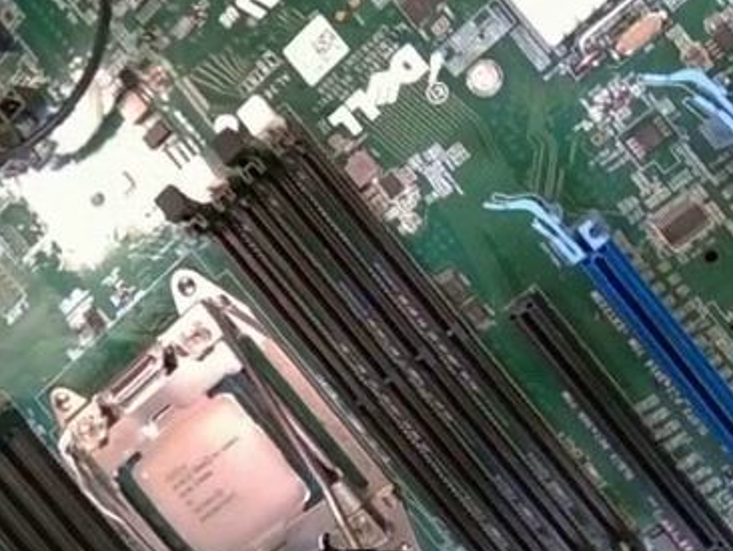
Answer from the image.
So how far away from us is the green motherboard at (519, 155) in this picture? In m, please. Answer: 0.195 m
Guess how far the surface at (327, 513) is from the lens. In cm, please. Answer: 21.1 cm
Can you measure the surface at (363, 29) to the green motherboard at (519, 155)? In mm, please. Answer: 49 mm
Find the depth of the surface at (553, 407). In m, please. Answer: 0.202 m
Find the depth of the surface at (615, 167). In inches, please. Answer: 7.5 in
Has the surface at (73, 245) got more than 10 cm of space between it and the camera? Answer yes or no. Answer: yes
